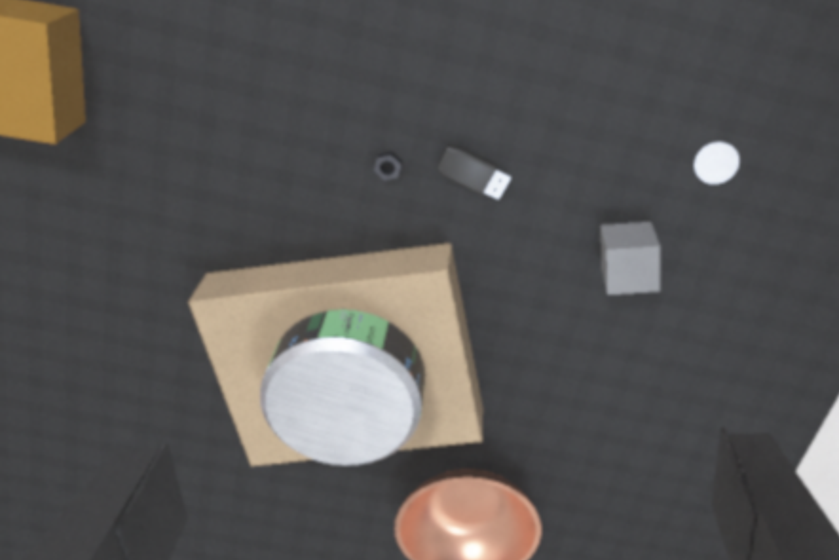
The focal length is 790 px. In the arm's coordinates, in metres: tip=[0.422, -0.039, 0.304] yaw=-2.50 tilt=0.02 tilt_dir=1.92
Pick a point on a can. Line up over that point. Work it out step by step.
Can: pixel (344, 388)
Going straight down, the gripper lands at: (485, 16)
Offset right in the image ≈ -0.077 m
Offset up in the image ≈ -0.173 m
Image right, in the arm's axes = (cos(yaw), sin(yaw)) = (cos(-2.50), sin(-2.50)) = (-0.801, -0.598)
Image up, in the arm's axes = (-sin(yaw), cos(yaw)) = (0.598, -0.801)
Move = offset right × image right + offset up × image up = -0.077 × (-0.801, -0.598) + (-0.173) × (0.598, -0.801) = (-0.042, 0.185) m
Goal = tip + move = (0.422, -0.039) + (-0.042, 0.185) = (0.380, 0.146) m
Distance to move = √((-0.042)² + 0.185²) = 0.190 m
Already lined up (within 0.02 m)? 0.190 ≥ 0.02, so no
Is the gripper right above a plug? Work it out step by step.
Plug: pixel (473, 171)
Going straight down, the gripper lands at: (485, 16)
Offset right in the image ≈ -0.008 m
Offset up in the image ≈ -0.079 m
Image right, in the arm's axes = (cos(yaw), sin(yaw)) = (cos(-2.50), sin(-2.50)) = (-0.801, -0.598)
Image up, in the arm's axes = (-sin(yaw), cos(yaw)) = (0.598, -0.801)
Move = offset right × image right + offset up × image up = -0.008 × (-0.801, -0.598) + (-0.079) × (0.598, -0.801) = (-0.041, 0.068) m
Goal = tip + move = (0.422, -0.039) + (-0.041, 0.068) = (0.381, 0.029) m
Distance to move = √((-0.041)² + 0.068²) = 0.079 m
Lined up (within 0.02 m)? 0.079 ≥ 0.02, so no
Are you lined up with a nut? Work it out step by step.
Nut: pixel (388, 158)
Going straight down, the gripper lands at: (485, 16)
Offset right in the image ≈ -0.053 m
Offset up in the image ≈ -0.071 m
Image right, in the arm's axes = (cos(yaw), sin(yaw)) = (cos(-2.50), sin(-2.50)) = (-0.801, -0.598)
Image up, in the arm's axes = (-sin(yaw), cos(yaw)) = (0.598, -0.801)
Move = offset right × image right + offset up × image up = -0.053 × (-0.801, -0.598) + (-0.071) × (0.598, -0.801) = (0.000, 0.089) m
Goal = tip + move = (0.422, -0.039) + (0.000, 0.089) = (0.422, 0.050) m
Distance to move = √(0.000² + 0.089²) = 0.089 m
Lined up (within 0.02 m)? 0.089 ≥ 0.02, so no
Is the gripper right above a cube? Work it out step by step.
Cube: pixel (631, 259)
Going straight down, the gripper lands at: (485, 16)
Offset right in the image ≈ 0.073 m
Offset up in the image ≈ -0.122 m
Image right, in the arm's axes = (cos(yaw), sin(yaw)) = (cos(-2.50), sin(-2.50)) = (-0.801, -0.598)
Image up, in the arm's axes = (-sin(yaw), cos(yaw)) = (0.598, -0.801)
Move = offset right × image right + offset up × image up = 0.073 × (-0.801, -0.598) + (-0.122) × (0.598, -0.801) = (-0.131, 0.054) m
Goal = tip + move = (0.422, -0.039) + (-0.131, 0.054) = (0.291, 0.015) m
Distance to move = √((-0.131)² + 0.054²) = 0.142 m
Lined up (within 0.02 m)? 0.142 ≥ 0.02, so no
